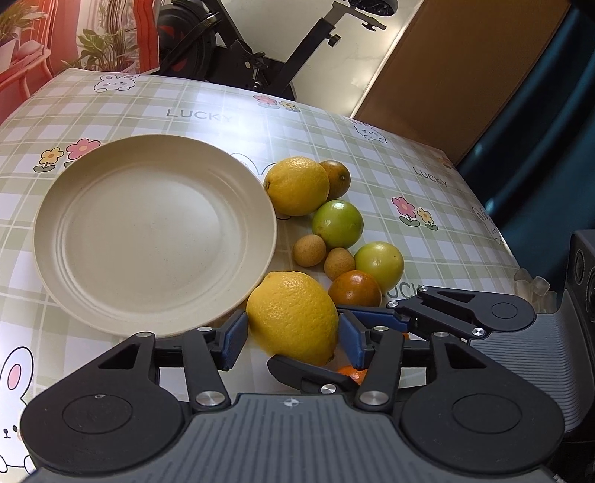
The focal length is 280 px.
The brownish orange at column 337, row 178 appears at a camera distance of 27.4 cm.
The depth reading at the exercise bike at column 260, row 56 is 72.6 cm.
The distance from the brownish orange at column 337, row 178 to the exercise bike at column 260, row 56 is 72.7 cm.
